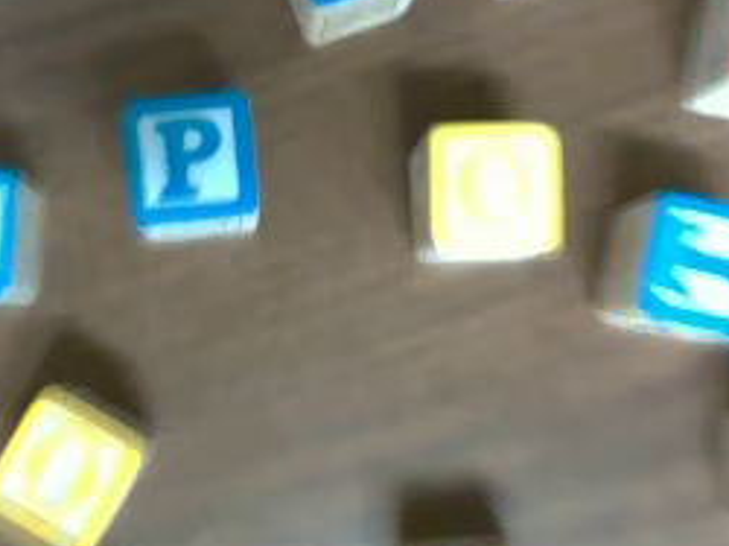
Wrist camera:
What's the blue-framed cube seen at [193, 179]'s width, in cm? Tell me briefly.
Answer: 3.0 cm or so.
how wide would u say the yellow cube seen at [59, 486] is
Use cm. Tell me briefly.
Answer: Around 3.0 cm, I'd say.
